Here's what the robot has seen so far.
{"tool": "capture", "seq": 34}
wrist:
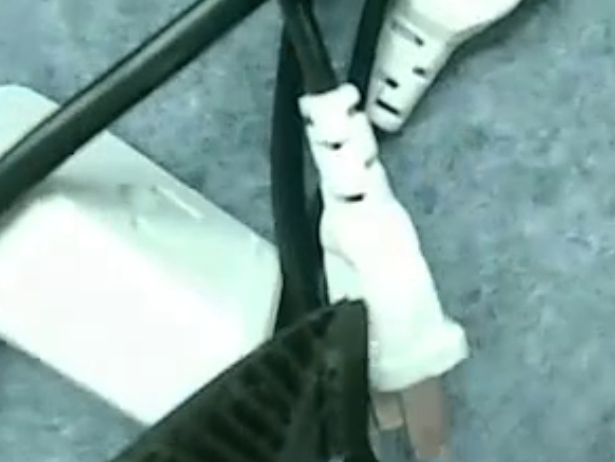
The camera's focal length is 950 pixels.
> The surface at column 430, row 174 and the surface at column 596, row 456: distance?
About 6 cm.
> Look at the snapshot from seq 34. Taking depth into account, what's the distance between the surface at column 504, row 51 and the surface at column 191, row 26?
About 5 cm.
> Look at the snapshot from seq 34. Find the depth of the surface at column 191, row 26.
About 13 cm.
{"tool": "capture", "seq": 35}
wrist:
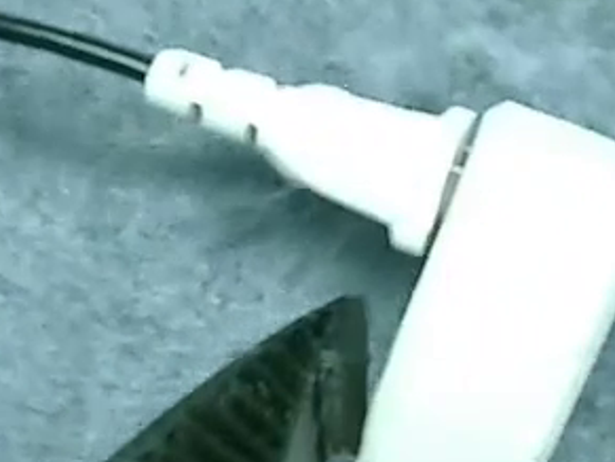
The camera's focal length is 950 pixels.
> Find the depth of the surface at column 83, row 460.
About 17 cm.
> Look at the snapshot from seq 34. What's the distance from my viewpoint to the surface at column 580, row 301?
About 17 cm.
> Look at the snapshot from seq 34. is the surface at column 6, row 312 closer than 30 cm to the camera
Yep.
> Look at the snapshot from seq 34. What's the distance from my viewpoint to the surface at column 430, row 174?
About 16 cm.
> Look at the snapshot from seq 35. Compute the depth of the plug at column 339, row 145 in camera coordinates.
About 13 cm.
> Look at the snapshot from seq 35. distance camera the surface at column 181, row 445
About 10 cm.
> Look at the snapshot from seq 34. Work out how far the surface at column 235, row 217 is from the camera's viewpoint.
About 17 cm.
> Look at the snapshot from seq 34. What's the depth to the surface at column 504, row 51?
About 16 cm.
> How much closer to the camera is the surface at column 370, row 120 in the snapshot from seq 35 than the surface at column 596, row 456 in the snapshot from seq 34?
5 cm.
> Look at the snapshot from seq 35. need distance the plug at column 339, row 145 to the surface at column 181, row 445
About 5 cm.
